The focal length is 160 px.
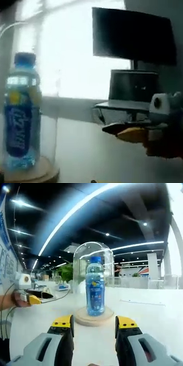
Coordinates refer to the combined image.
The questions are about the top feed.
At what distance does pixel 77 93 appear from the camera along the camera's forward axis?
1603 mm

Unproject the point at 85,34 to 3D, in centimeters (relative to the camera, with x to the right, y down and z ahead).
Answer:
(-3.5, -61.6, 161.6)

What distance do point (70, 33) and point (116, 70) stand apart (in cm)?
85.3

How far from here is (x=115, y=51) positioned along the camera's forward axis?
1021 mm

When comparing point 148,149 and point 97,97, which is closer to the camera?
point 148,149

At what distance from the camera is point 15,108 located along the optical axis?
0.230 meters

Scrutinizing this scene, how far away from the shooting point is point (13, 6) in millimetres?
2423

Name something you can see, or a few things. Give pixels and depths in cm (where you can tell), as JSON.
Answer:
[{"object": "monitor", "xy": [133, 38], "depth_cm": 102.9}, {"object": "laptop", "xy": [130, 89], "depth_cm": 111.0}, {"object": "clear glass dome cover", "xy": [6, 49]}, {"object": "blue Mizone bottle", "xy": [21, 114], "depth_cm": 23.2}]

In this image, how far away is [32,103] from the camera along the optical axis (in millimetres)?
242

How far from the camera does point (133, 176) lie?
279 millimetres

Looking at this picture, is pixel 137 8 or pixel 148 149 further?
pixel 137 8

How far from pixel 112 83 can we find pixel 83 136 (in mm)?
620

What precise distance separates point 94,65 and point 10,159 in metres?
1.382

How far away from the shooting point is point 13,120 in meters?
0.229

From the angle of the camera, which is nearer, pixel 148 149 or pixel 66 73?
pixel 148 149

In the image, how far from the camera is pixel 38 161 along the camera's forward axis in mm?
268

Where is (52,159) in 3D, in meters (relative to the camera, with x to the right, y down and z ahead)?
(-0.076, 0.138, 0.287)

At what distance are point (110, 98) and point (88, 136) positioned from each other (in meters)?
0.566
